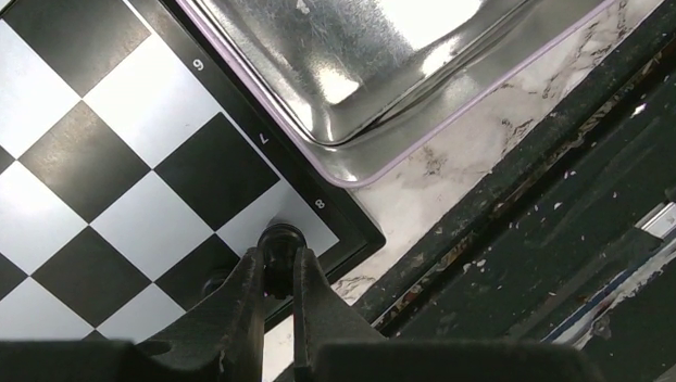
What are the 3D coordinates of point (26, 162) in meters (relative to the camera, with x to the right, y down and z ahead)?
(-0.104, -0.010, 0.150)

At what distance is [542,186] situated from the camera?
0.671ft

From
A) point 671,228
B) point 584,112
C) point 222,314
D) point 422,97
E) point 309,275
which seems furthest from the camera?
point 671,228

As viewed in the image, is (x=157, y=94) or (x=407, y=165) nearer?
(x=157, y=94)

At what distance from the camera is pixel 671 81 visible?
19.5 cm

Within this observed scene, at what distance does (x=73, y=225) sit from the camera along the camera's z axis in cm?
15.9

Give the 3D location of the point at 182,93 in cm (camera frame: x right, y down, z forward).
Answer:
(-5.1, -3.2, 15.1)

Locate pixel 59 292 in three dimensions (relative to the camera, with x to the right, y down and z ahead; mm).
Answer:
(-104, 38, 167)

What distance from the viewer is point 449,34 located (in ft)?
0.557

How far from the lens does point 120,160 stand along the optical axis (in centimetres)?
15.4

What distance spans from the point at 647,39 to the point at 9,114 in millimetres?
230

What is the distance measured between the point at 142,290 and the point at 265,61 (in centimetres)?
9.6

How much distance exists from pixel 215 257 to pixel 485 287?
0.395 feet

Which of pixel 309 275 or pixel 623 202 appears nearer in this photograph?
pixel 309 275

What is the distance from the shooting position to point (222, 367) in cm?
5.7

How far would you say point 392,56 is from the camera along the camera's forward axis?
17.0cm

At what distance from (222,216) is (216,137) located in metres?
0.029

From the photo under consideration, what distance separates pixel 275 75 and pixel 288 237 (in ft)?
0.186

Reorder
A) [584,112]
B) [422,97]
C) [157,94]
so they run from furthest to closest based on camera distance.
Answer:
[584,112], [422,97], [157,94]

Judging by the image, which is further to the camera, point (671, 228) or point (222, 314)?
point (671, 228)

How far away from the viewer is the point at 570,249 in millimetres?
214

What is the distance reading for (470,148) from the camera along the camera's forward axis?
0.189 m
